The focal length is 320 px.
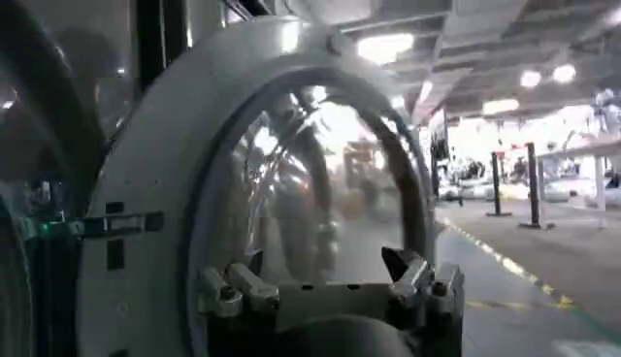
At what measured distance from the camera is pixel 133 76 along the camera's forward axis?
0.284 meters

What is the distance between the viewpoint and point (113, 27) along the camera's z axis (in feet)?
0.881

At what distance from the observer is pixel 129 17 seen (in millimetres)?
283

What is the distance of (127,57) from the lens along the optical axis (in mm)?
278

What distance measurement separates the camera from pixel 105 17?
26.2 cm
